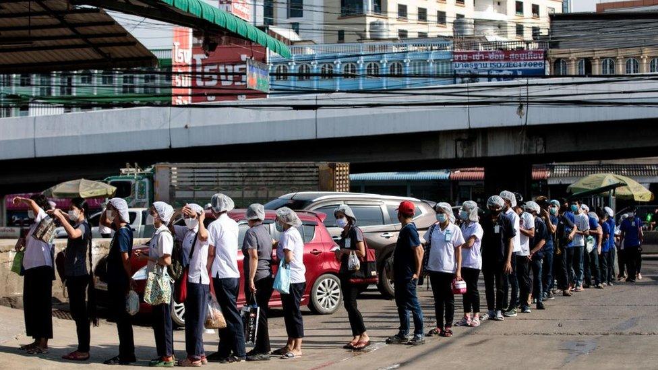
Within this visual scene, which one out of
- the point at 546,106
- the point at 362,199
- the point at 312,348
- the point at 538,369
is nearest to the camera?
the point at 538,369

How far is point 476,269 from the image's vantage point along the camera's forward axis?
44.0 feet

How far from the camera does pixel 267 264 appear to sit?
11.1 meters

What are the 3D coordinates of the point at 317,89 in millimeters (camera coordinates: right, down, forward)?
(-489, -4179, 41594)

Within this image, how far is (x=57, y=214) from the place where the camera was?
10.3 m

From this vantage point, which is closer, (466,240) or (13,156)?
(466,240)

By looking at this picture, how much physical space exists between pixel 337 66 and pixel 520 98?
36.2 m

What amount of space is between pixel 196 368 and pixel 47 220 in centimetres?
234

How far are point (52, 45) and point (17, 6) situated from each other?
1799 mm

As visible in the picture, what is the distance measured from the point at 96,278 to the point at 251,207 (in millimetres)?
4849

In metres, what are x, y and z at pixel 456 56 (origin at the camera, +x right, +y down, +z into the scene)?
(8.79, -8.86, 65.12)

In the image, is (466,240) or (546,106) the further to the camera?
(546,106)

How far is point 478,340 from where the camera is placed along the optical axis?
40.5 feet

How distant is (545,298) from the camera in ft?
56.6

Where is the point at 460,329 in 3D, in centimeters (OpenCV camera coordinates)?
(187, 204, 1340)

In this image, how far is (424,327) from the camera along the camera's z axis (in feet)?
45.8

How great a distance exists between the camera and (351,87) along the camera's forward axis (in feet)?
219

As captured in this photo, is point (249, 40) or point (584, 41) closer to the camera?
point (249, 40)

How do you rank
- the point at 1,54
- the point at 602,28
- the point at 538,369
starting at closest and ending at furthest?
1. the point at 538,369
2. the point at 1,54
3. the point at 602,28

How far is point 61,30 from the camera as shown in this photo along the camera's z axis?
13.4 metres

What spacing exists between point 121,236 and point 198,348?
149cm

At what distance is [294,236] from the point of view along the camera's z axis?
36.2ft

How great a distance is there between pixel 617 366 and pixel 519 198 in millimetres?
7679
